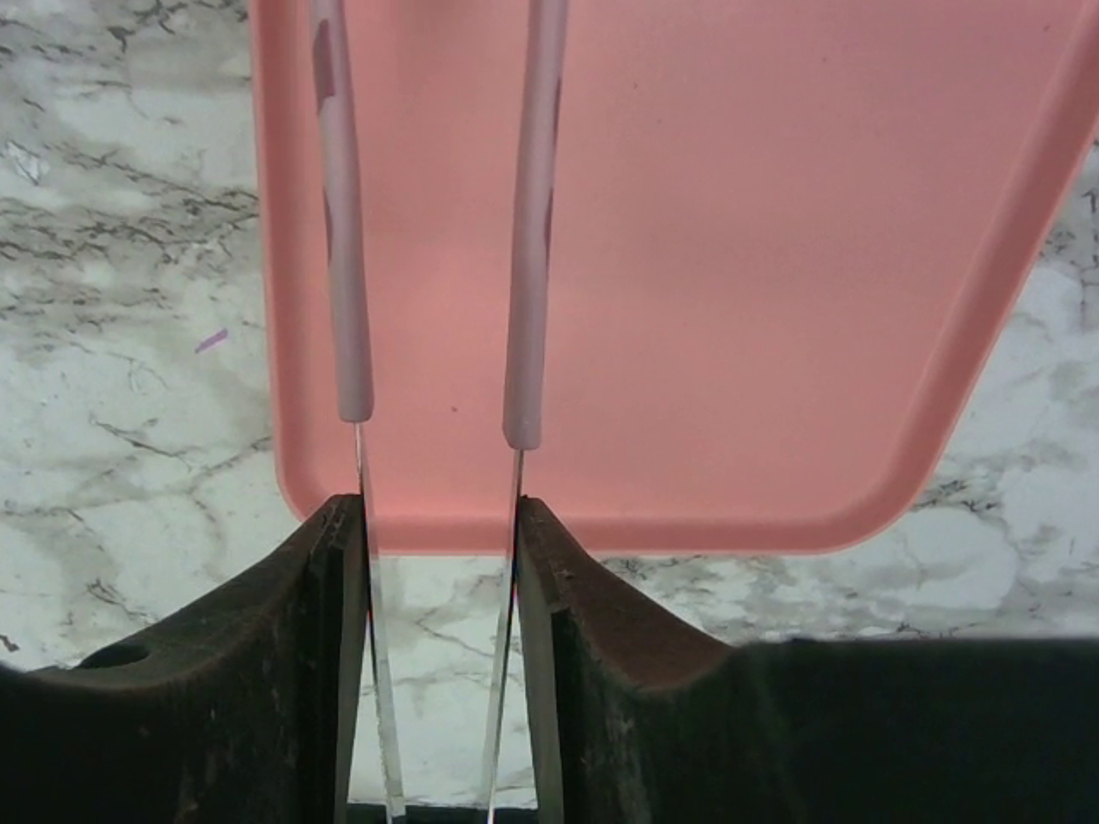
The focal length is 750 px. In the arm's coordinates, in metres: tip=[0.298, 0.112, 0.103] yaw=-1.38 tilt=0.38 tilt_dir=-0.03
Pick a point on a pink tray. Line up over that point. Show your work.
Pink tray: at (819, 150)
Going straight down, the gripper lands at: (426, 340)
Error right in the image ≈ 0.111 m
Error up in the image ≈ 0.054 m
Image right, in the arm's axes = (cos(yaw), sin(yaw)) = (cos(-1.38), sin(-1.38)) = (0.190, -0.982)
Image up, in the arm's axes = (-sin(yaw), cos(yaw)) = (0.982, 0.190)
Move = error right · image right + error up · image up = 0.111 · (0.190, -0.982) + 0.054 · (0.982, 0.190) = (0.074, -0.099) m
Goal = tip + move = (0.298, 0.112) + (0.074, -0.099) = (0.372, 0.013) m
Length of the move = √(0.074² + (-0.099)²) = 0.124 m
Lined up before the move (within 0.02 m)? 0.124 ≥ 0.02, so no
